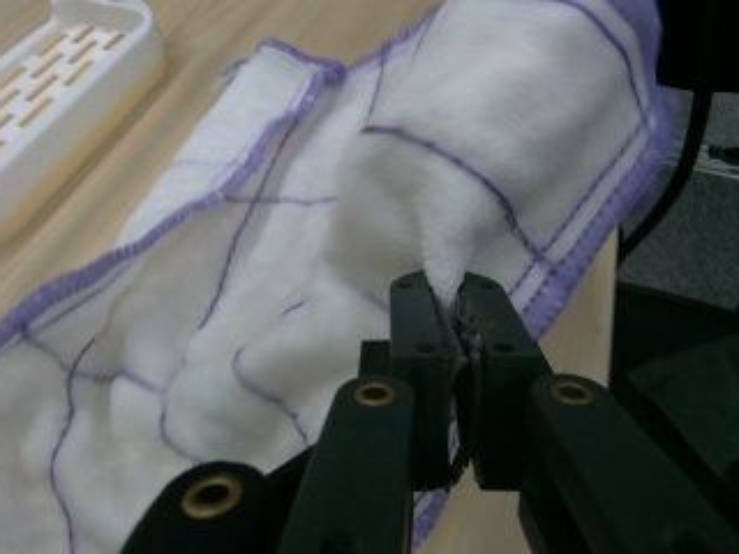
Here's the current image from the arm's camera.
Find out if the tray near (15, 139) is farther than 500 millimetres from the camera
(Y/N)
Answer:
N
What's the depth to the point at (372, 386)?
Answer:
It's 72 millimetres away.
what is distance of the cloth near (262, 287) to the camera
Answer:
Roughly 184 millimetres.
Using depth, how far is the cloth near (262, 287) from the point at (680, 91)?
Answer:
~1376 millimetres
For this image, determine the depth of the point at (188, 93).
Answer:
Maybe 261 millimetres.
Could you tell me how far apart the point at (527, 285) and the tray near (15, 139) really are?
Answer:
Somewhere around 204 millimetres.
